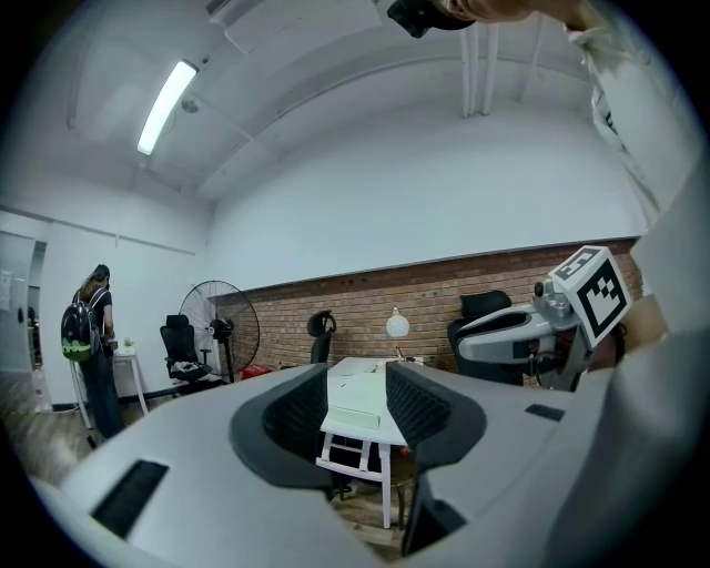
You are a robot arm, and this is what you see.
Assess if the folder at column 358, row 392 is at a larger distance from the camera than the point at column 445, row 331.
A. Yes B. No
B. No

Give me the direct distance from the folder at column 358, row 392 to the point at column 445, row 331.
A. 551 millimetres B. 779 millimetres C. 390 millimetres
B. 779 millimetres

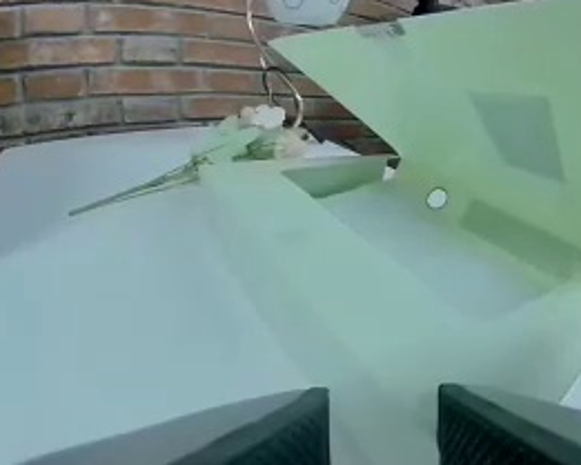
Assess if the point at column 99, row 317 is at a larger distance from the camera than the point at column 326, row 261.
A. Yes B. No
A. Yes

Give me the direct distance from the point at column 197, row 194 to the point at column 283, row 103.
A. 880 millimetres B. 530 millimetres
B. 530 millimetres

